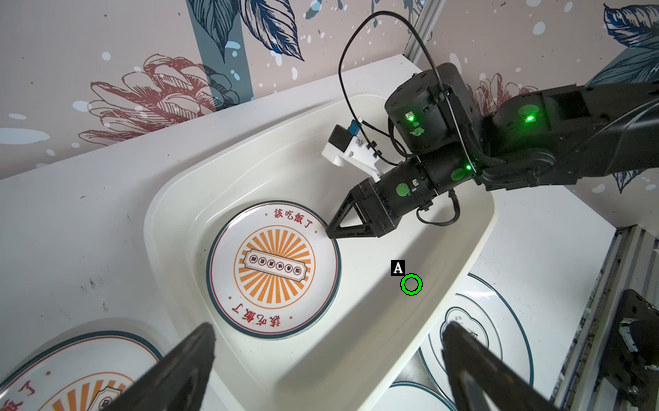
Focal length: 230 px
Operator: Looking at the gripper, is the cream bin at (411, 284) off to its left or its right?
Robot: Right.
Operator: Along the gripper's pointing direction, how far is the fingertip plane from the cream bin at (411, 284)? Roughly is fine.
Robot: Approximately 21 cm.
